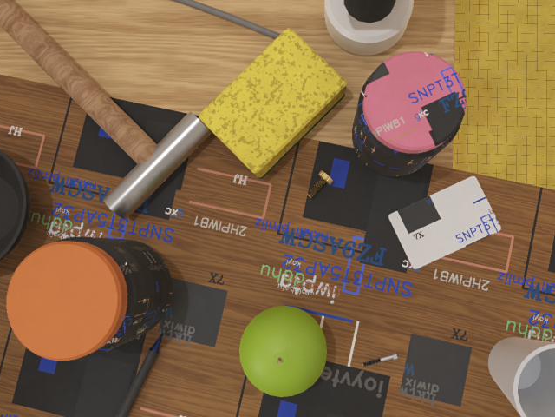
How far into the scene is the spot at x=399, y=122, counting from the camera? Answer: 0.339 m
Give me the range from the camera to the card at x=444, y=222. Answer: 0.436 m
Which object, the hammer at x=104, y=113 or the spot at x=86, y=324, has more distance to the camera? Answer: the hammer at x=104, y=113
